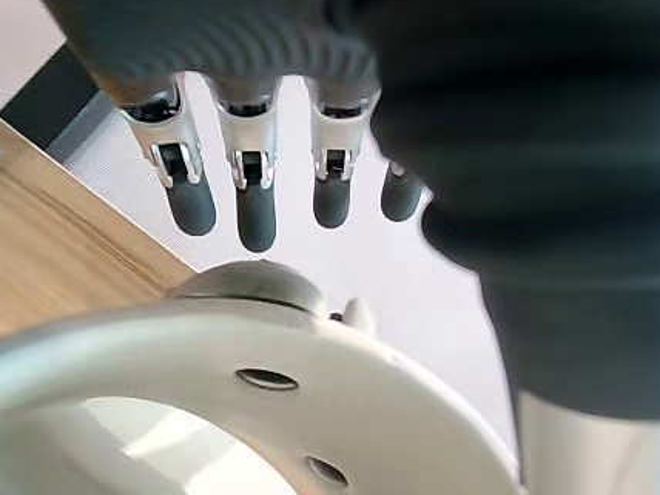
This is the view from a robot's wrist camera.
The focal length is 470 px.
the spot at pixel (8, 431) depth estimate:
95 millimetres
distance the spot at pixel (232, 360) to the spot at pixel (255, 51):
57 millimetres
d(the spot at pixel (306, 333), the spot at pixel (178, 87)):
60 millimetres
